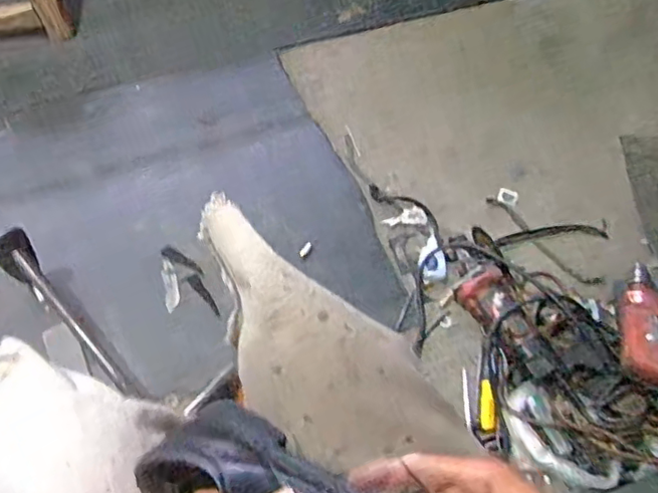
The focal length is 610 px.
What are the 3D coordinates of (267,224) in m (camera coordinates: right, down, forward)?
(-0.102, -0.036, 0.982)

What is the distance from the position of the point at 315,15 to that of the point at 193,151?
390 mm

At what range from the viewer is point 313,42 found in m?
1.197

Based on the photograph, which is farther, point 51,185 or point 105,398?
point 51,185

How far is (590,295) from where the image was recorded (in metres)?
0.951

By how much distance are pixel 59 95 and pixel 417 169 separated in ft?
2.218

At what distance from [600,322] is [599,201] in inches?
9.45

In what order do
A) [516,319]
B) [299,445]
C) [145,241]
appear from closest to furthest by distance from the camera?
[299,445], [516,319], [145,241]

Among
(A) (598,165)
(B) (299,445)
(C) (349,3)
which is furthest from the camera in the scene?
(C) (349,3)

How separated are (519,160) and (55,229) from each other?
80.1 centimetres

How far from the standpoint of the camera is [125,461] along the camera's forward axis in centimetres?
43.6

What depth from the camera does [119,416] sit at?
1.498 feet

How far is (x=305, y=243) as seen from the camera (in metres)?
0.966

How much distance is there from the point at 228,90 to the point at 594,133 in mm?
670

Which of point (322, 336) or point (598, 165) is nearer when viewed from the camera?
point (322, 336)

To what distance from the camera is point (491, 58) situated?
1124mm

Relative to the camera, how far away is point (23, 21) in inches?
42.61

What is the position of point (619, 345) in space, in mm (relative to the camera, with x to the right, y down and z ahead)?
(389, 134, 838)

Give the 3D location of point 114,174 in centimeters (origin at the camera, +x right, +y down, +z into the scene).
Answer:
(-37.0, -12.3, 102.2)

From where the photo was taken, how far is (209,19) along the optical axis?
1.217m

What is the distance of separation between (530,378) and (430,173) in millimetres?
388

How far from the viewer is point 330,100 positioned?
1137 millimetres

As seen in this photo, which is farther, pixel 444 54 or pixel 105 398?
pixel 444 54
